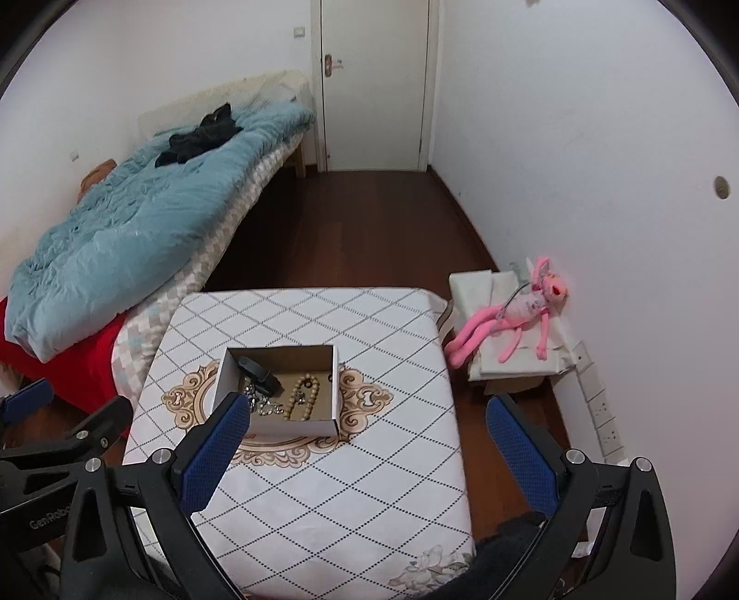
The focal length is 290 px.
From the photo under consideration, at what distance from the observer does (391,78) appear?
1.606 m

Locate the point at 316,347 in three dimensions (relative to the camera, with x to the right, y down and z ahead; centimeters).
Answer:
(-7.5, 5.0, 41.8)

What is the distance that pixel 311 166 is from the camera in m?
2.162

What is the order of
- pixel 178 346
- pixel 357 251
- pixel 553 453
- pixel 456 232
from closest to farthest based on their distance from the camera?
pixel 553 453, pixel 178 346, pixel 357 251, pixel 456 232

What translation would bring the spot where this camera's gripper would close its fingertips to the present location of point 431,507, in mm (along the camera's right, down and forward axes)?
(86, 229, 188)

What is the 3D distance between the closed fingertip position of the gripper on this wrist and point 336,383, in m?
0.255

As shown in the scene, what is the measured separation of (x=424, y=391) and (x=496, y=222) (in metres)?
1.064

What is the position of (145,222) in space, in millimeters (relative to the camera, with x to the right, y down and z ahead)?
(-564, -232, 533)

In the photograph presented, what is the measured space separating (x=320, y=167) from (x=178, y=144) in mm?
1267

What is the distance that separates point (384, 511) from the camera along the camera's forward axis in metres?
0.316

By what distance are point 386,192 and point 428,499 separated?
1.949m

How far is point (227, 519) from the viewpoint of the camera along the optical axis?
0.949 ft

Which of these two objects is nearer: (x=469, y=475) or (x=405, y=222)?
(x=469, y=475)

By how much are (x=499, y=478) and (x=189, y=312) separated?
0.968 meters

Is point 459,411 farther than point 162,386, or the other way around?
point 459,411

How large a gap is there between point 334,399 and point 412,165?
2349 millimetres

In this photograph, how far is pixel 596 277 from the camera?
0.592 metres

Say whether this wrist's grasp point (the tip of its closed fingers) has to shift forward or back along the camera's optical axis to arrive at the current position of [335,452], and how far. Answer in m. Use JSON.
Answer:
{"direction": "forward", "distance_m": 0.245}

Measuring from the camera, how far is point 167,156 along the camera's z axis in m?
1.119

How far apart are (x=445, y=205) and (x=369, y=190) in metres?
0.558

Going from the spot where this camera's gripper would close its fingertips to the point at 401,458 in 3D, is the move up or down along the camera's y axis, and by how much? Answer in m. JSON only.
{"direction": "down", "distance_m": 0.171}

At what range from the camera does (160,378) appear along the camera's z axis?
1.427ft

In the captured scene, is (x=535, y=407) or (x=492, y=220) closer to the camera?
(x=535, y=407)

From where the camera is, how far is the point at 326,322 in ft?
1.761

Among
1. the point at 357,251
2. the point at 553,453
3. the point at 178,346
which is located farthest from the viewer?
the point at 357,251

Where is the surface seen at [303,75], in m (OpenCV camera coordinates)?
(-0.466, -1.734, 1.494)

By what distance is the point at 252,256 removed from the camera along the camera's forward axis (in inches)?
55.23
